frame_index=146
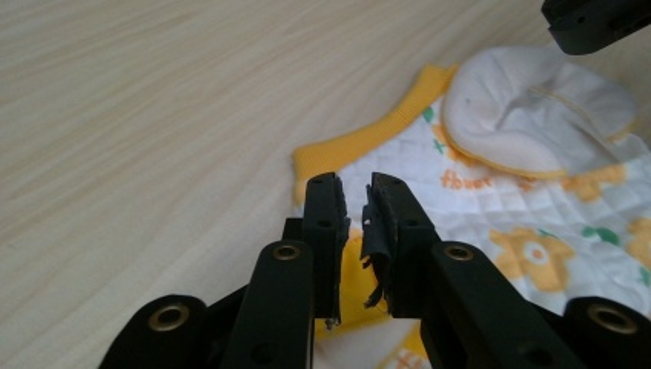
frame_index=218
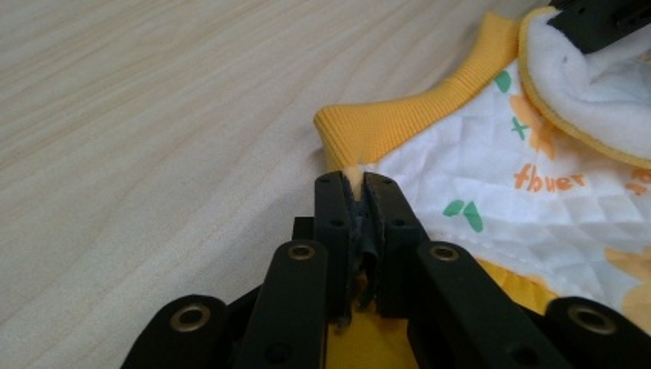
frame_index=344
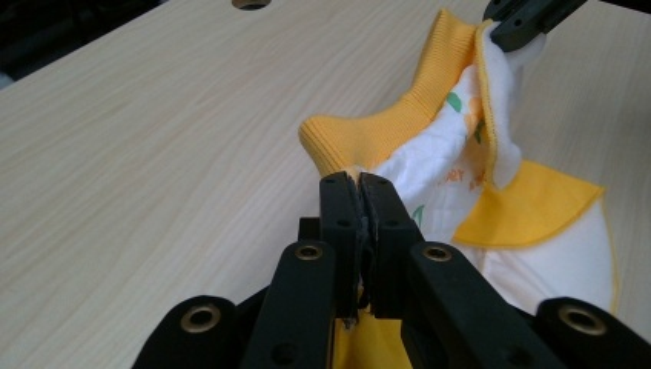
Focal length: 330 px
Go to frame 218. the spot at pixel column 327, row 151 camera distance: 10cm
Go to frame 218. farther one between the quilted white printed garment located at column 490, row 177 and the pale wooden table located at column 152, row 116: The pale wooden table
